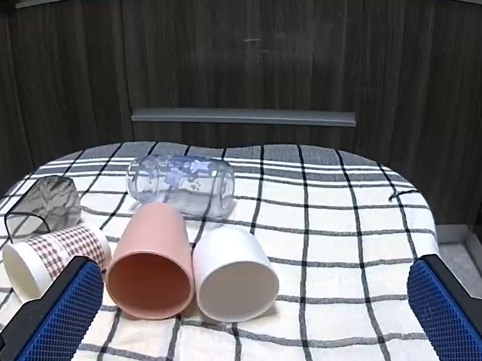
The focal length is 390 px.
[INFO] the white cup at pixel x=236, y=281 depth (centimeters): 29
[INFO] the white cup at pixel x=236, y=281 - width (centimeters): 6
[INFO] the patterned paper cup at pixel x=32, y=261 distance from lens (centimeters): 27
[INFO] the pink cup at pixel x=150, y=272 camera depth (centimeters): 32
